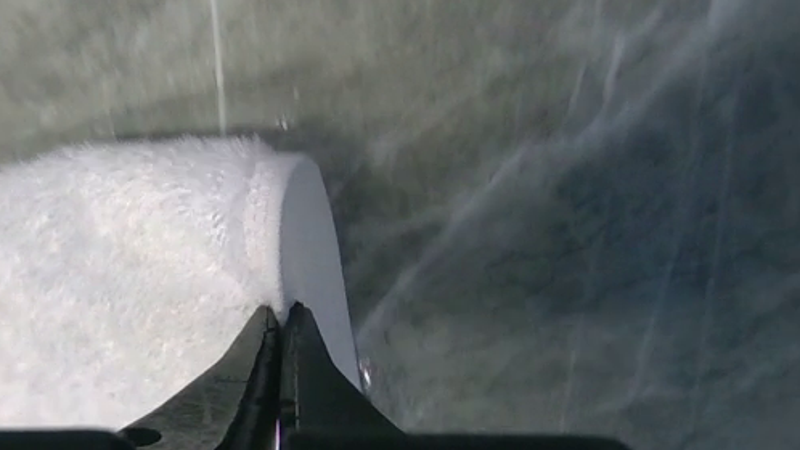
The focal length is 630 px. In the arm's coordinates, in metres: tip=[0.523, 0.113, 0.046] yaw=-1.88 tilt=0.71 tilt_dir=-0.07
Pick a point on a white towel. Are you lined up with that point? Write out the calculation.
White towel: pixel (60, 288)
Spot straight below the gripper: (305, 296)
Error right in the image ≈ -0.074 m
Error up in the image ≈ -0.002 m
Image right, in the arm's axes = (cos(yaw), sin(yaw)) = (cos(-1.88), sin(-1.88)) = (-0.304, -0.953)
Image up, in the arm's axes = (-sin(yaw), cos(yaw)) = (0.953, -0.304)
Move = error right × image right + error up × image up = -0.074 × (-0.304, -0.953) + (-0.002) × (0.953, -0.304) = (0.021, 0.071) m
Target = tip + move = (0.523, 0.113) + (0.021, 0.071) = (0.544, 0.184) m
Length of the move = √(0.021² + 0.071²) = 0.074 m
Lined up (within 0.02 m)? 0.074 ≥ 0.02, so no
